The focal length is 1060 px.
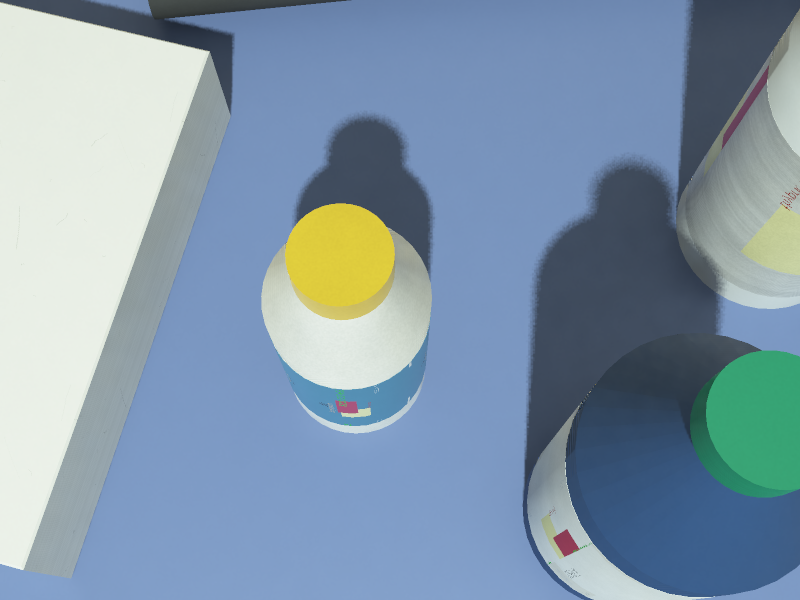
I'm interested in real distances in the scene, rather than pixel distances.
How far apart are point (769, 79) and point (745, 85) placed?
0.436 feet

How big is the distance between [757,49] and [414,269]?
0.725ft

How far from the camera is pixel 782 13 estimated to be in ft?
1.498

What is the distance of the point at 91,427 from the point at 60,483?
0.079ft

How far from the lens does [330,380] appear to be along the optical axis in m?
0.320

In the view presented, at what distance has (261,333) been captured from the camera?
1.355ft

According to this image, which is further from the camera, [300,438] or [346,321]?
[300,438]

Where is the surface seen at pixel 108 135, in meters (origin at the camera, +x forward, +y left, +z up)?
(0.380, 0.105, 0.059)

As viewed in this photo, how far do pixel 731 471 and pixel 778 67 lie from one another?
144 mm

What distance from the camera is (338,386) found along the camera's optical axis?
1.071ft

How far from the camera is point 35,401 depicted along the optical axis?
0.351 m

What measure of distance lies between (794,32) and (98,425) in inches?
10.23

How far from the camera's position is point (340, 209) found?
293 mm

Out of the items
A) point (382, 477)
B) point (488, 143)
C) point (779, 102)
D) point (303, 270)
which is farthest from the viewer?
point (488, 143)

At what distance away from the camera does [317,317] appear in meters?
0.301

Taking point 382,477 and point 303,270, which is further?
point 382,477

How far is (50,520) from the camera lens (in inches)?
13.72

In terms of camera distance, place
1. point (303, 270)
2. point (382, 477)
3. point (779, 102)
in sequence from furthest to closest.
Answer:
point (382, 477) → point (779, 102) → point (303, 270)

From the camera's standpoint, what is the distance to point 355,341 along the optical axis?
0.306 m

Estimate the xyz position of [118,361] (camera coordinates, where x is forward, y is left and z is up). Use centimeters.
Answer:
(37.7, 10.0, -2.2)

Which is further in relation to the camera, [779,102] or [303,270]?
[779,102]

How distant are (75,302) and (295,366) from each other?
0.090m

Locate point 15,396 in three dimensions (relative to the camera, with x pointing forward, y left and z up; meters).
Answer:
(0.352, 0.128, -0.032)
